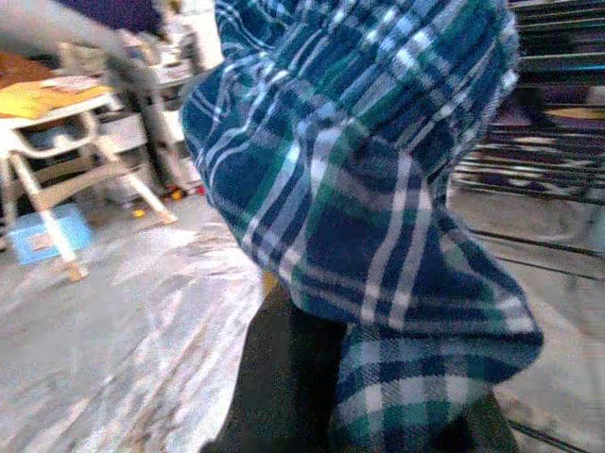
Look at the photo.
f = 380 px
I want to know how far the spot at (71, 402) is from the camera.
a: 40.8 inches
b: 18.7 inches
c: 3.9 inches
d: 8.6 inches
a
If you stretched a string from the spot at (106, 409) straight to the spot at (264, 236), how long would it be?
a: 25.3 inches
b: 46.2 inches
b
Looking at this photo, is the spot at (264, 236) or the spot at (106, 409) farther from where the picture was taken?
a: the spot at (106, 409)
b: the spot at (264, 236)
a
does the spot at (344, 278) sit further than 5 inches away from the lens
a: No
b: Yes
a
Identify the one closer to the camera: the spot at (257, 127) or the spot at (60, 391).
a: the spot at (60, 391)
b: the spot at (257, 127)
b
What distance is the spot at (159, 392) from the camera at?
a: 40.7 inches
b: 21.5 inches
c: 76.7 inches
d: 144.7 inches
a
How much distance lies between the spot at (60, 391) and the spot at (257, 127), point to point?
a: 26.9 inches
b: 14.2 inches
c: 96.3 inches
d: 50.9 inches
d
